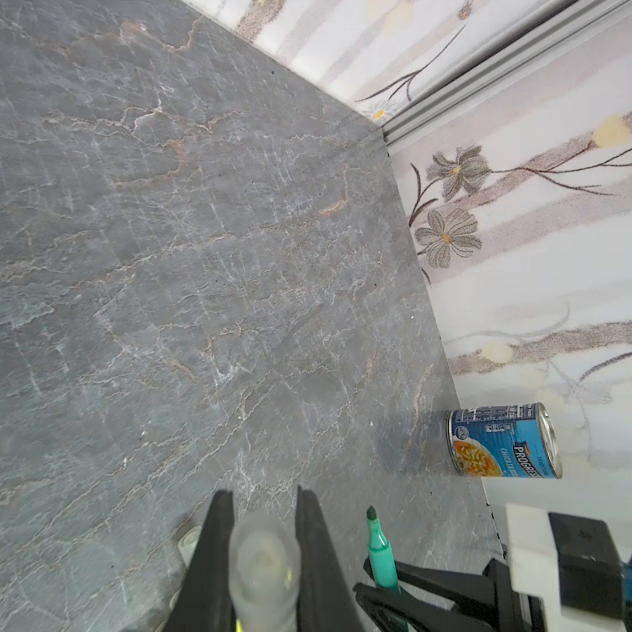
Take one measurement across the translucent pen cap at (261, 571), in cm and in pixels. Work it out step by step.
Real size ≈ 1.3 cm
Endpoints: (228, 570), (299, 573)
Size in the image = √((299 − 228)² + (573 − 570)²) = 71 px
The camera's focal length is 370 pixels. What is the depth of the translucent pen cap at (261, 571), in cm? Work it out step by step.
Distance from the camera = focal length × real size ÷ size in the image = 370 × 1.3 ÷ 71 = 6.8 cm
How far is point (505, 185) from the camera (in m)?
0.602
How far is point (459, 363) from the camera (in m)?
0.666
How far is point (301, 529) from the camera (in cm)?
7.7
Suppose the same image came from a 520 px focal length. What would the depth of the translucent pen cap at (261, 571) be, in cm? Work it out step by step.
Distance from the camera = focal length × real size ÷ size in the image = 520 × 1.3 ÷ 71 = 9.5 cm
